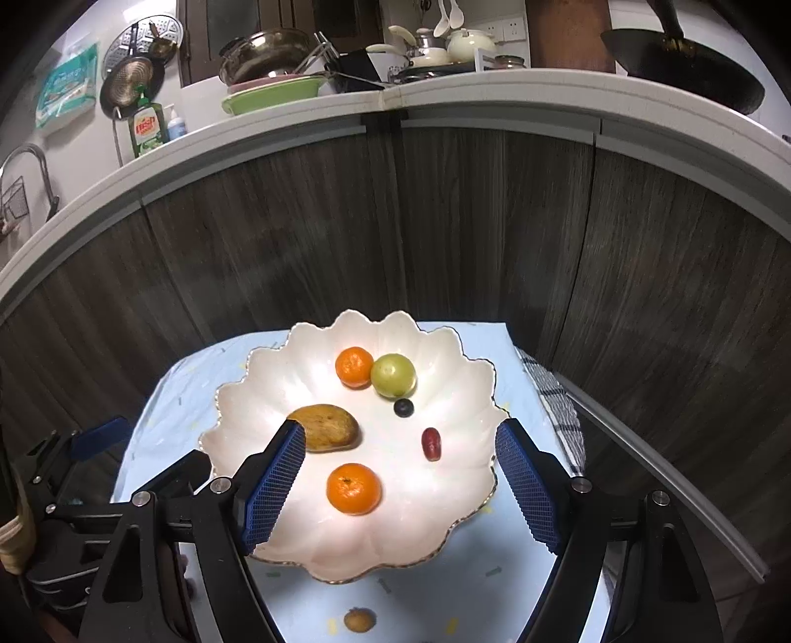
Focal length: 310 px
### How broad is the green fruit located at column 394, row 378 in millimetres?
47 mm

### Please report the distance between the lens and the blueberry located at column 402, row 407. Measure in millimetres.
315 mm

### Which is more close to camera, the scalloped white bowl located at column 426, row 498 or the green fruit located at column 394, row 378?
the scalloped white bowl

